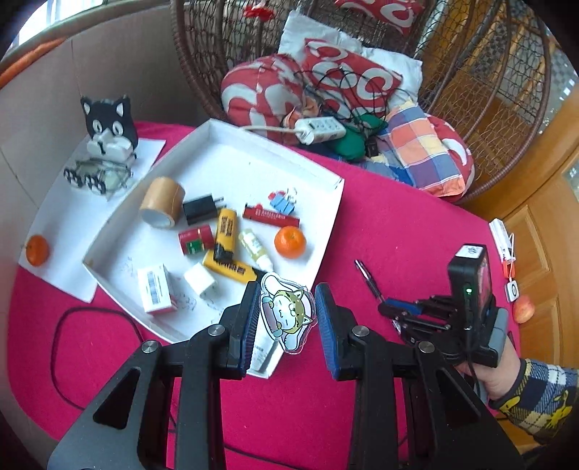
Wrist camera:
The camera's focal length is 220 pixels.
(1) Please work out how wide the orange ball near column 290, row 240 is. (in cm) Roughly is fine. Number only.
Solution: 4
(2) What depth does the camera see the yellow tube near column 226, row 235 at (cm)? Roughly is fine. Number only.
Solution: 26
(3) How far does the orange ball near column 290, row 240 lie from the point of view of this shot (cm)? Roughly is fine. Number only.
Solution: 27
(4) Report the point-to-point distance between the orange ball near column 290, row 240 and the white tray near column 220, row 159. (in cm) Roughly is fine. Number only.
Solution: 19
